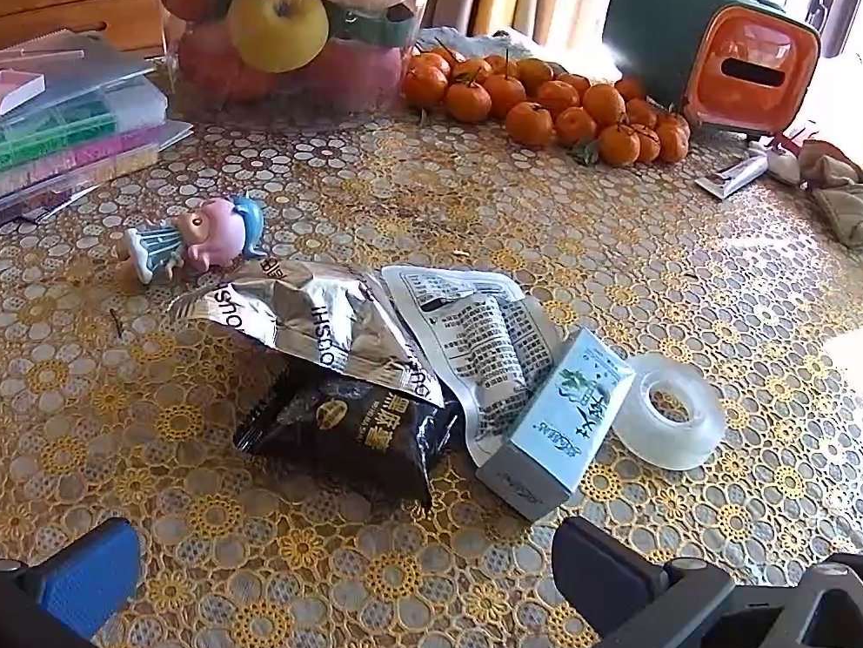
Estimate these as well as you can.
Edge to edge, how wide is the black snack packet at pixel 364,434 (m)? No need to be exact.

0.04 m.

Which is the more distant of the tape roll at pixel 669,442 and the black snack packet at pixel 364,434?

The tape roll.

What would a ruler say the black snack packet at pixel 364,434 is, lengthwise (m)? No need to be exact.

0.07 m.

